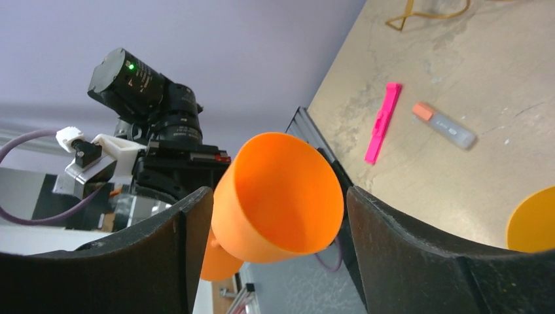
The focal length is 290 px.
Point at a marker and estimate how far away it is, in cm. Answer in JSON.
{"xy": [457, 134], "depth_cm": 40.7}
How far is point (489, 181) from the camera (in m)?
0.37
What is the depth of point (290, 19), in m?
0.69
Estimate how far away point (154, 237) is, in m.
0.08
